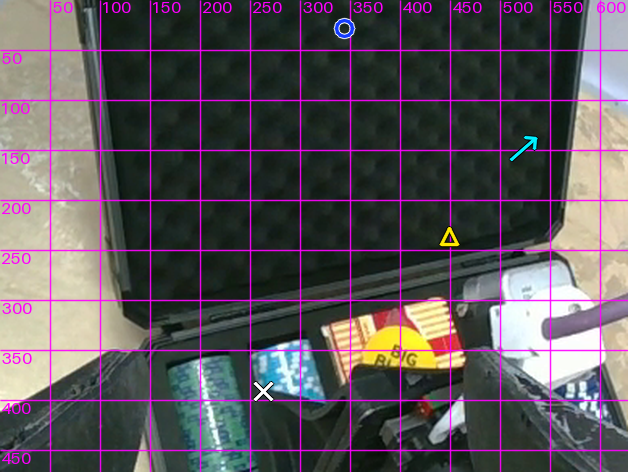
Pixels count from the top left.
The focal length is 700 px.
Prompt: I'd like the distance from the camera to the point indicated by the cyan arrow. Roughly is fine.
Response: Seen from the camera, the point indicated by the cyan arrow lies at a depth of 517 millimetres.

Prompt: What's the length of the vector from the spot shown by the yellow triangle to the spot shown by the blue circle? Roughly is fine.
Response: Measured in 3D, the distance from the spot shown by the yellow triangle to the spot shown by the blue circle is 172 millimetres.

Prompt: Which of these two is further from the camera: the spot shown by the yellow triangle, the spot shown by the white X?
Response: Between the spot shown by the yellow triangle and the spot shown by the white X, the one lying at greater depth is the spot shown by the yellow triangle.

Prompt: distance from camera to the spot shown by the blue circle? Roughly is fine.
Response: The camera sees the spot shown by the blue circle at a depth of 429 millimetres.

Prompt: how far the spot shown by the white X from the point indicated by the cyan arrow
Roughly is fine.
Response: The point indicated by the cyan arrow lies at a distance from the spot shown by the white X of about 286 millimetres.

